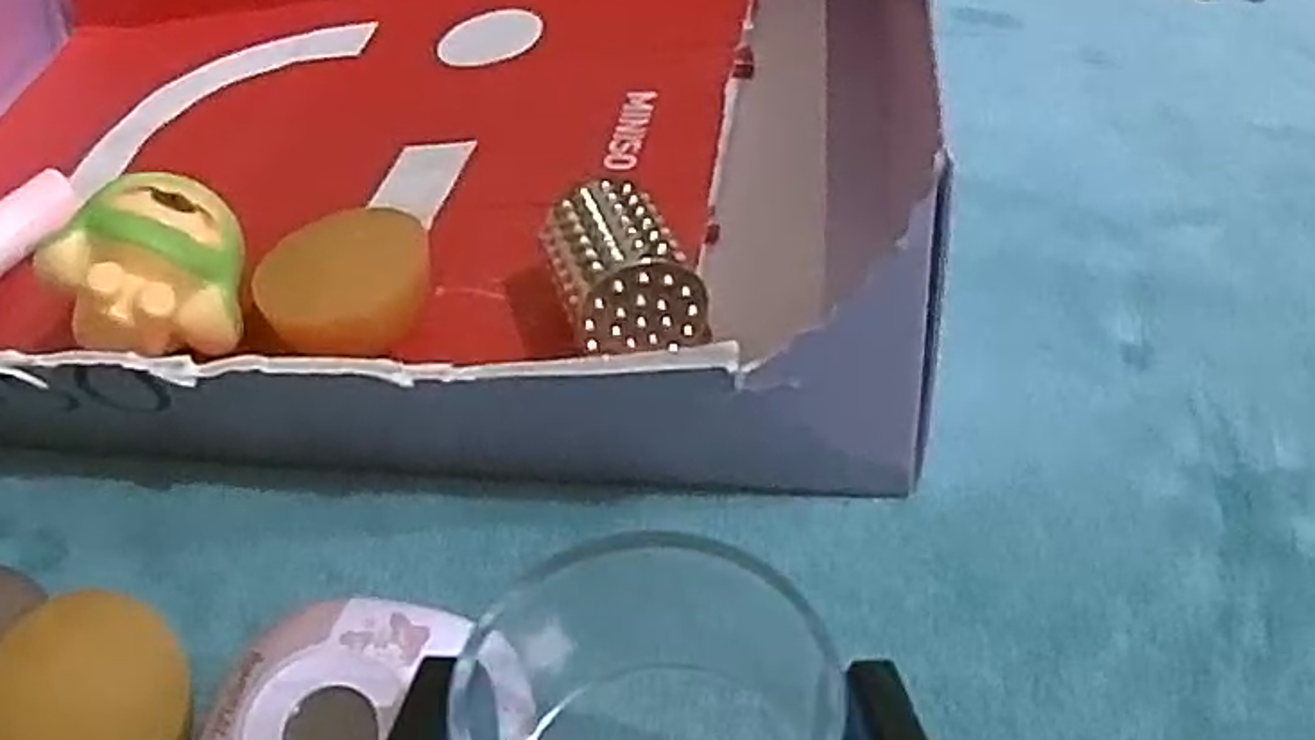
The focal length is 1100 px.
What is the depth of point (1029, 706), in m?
0.16
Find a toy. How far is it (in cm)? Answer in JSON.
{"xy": [147, 264], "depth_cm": 20.3}
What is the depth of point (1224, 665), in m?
0.16
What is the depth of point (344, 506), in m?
0.20
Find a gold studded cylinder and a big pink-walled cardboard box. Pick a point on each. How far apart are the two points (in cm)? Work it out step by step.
Gold studded cylinder: at (626, 280), depth: about 19.3 cm
Big pink-walled cardboard box: at (805, 393), depth: about 16.2 cm
Offset in the image plane: about 3.4 cm
Depth offset = 19.3 - 16.2 = 3.1 cm
Total distance = sqrt(offset in the image plane^2 + depth offset^2) = sqrt(3.4^2 + 3.1^2) = 4.6 cm
